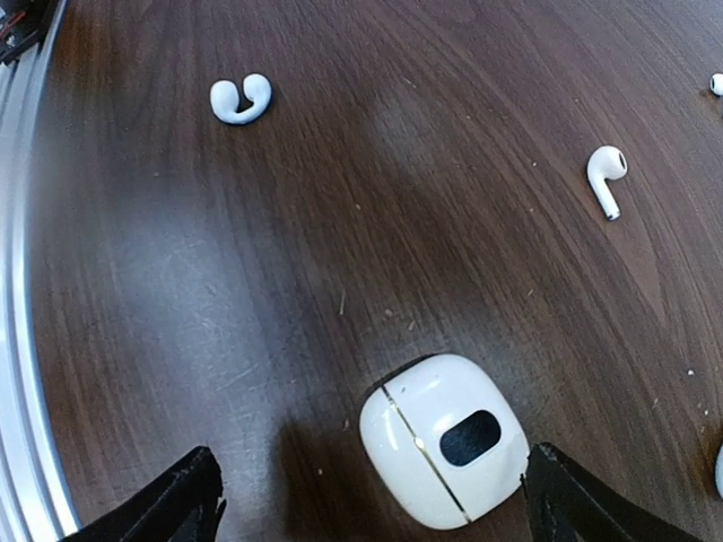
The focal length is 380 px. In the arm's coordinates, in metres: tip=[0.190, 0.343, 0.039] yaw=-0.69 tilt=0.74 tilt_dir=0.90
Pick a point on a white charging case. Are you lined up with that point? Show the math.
White charging case: at (443, 437)
Where the gripper would land if lowered straight down: (374, 467)
Error right in the picture ≈ 0.019 m
Error up in the picture ≈ 0.008 m
Picture right, in the arm's axes = (cos(yaw), sin(yaw)) = (cos(-0.69), sin(-0.69)) = (0.771, -0.637)
Picture up, in the arm's axes = (-sin(yaw), cos(yaw)) = (0.637, 0.771)
Move = error right × picture right + error up × picture up = 0.019 × (0.771, -0.637) + 0.008 × (0.637, 0.771) = (0.020, -0.006) m
New position = tip + move = (0.190, 0.343) + (0.020, -0.006) = (0.210, 0.337) m
Distance to move = √(0.020² + (-0.006)²) = 0.021 m
Lined up (within 0.02 m)? 0.021 ≥ 0.02, so no
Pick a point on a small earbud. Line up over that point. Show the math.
Small earbud: at (257, 87)
Where the gripper would land if lowered straight down: (374, 467)
Error right in the picture ≈ -0.050 m
Error up in the picture ≈ 0.152 m
Picture right, in the arm's axes = (cos(yaw), sin(yaw)) = (cos(-0.69), sin(-0.69)) = (0.771, -0.637)
Picture up, in the arm's axes = (-sin(yaw), cos(yaw)) = (0.637, 0.771)
Move = error right × picture right + error up × picture up = -0.050 × (0.771, -0.637) + 0.152 × (0.637, 0.771) = (0.058, 0.149) m
New position = tip + move = (0.190, 0.343) + (0.058, 0.149) = (0.248, 0.492) m
Distance to move = √(0.058² + 0.149²) = 0.160 m
Lined up already (within 0.02 m)? 0.160 ≥ 0.02, so no
